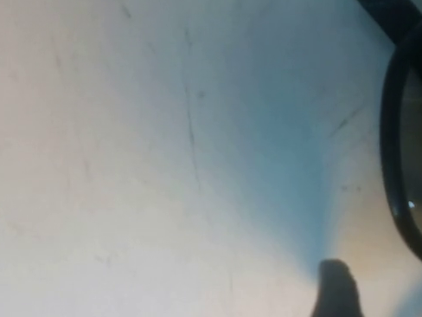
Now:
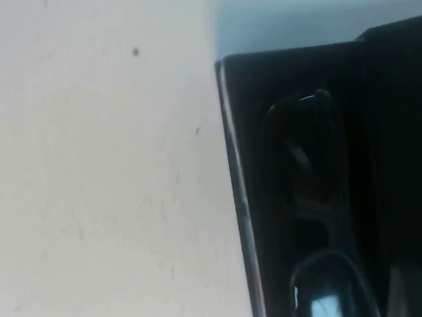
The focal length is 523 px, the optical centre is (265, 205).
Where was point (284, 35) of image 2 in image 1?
out of view
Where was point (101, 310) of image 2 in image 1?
out of view
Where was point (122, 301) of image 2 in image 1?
out of view
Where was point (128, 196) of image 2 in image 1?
out of view
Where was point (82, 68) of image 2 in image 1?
out of view
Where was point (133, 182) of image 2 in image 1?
out of view
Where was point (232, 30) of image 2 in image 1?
out of view
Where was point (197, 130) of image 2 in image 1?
out of view
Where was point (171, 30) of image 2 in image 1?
out of view
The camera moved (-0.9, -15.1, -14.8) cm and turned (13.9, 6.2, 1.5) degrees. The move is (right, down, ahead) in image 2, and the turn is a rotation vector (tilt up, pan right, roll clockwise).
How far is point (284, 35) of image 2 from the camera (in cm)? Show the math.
Match in image 1: out of view, so can't triangulate
Depth ≈ 27.4 cm
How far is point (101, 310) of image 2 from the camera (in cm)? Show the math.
Match in image 1: out of view, so can't triangulate
Depth ≈ 26.2 cm
